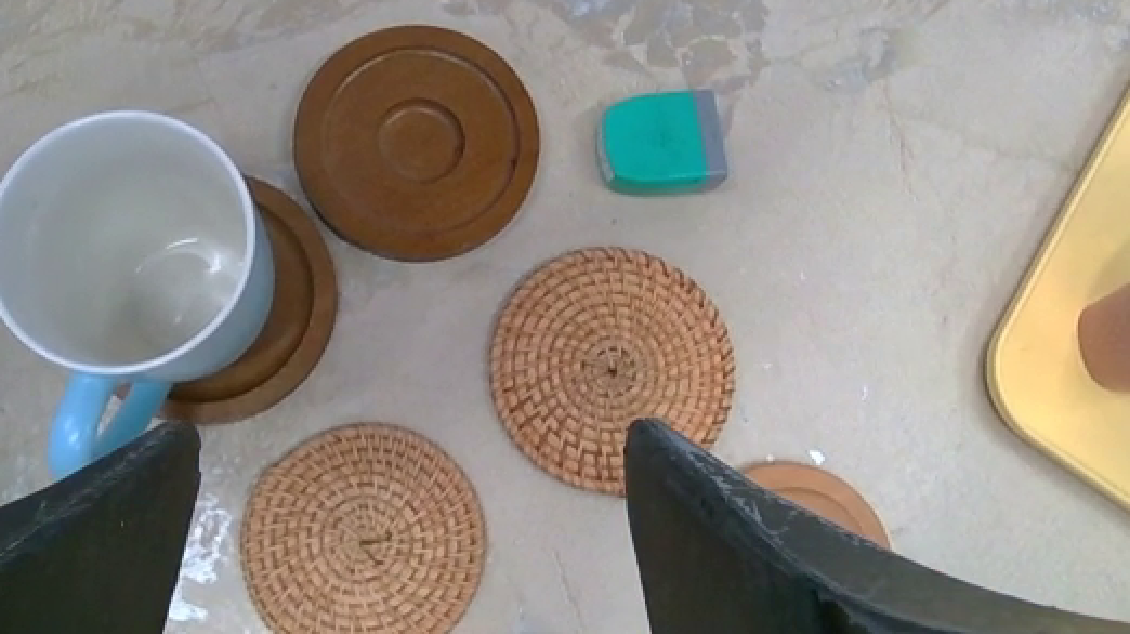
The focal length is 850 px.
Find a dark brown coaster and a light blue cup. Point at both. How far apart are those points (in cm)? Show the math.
Dark brown coaster: at (286, 314), depth: about 35.7 cm
Light blue cup: at (135, 249), depth: about 33.9 cm
Gap across the image: about 6.4 cm
Depth gap = 35.7 - 33.9 = 1.8 cm
Straight-line distance = sqrt(gap across the image^2 + depth gap^2) = sqrt(6.4^2 + 1.8^2) = 6.6 cm
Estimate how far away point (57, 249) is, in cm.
28.3
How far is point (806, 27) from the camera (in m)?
0.41
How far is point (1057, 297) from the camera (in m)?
0.39
